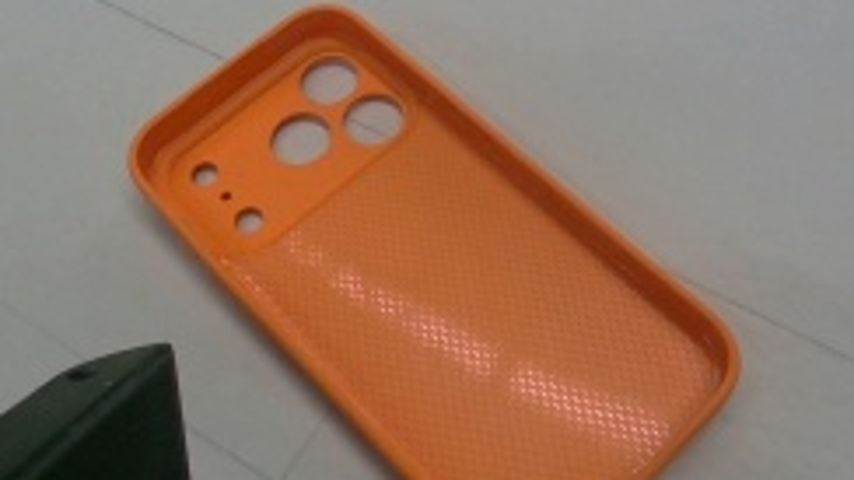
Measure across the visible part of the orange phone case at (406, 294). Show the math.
Real span ~ 7.6 cm
Endpoints: (319, 382), (535, 166)
Span in pixels = sqrt((535 - 319)**2 + (382 - 166)**2) = 305 px
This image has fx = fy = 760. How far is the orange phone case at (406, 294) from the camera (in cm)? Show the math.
Distance from the camera = focal length * real span / span in pixels = 760 * 7.6 / 305 = 18.9 cm
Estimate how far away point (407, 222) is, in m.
0.20
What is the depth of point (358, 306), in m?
0.19
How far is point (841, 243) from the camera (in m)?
0.19
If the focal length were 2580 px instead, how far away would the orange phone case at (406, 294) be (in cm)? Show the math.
Distance from the camera = focal length * real span / span in pixels = 2580 * 7.6 / 305 = 64.3 cm
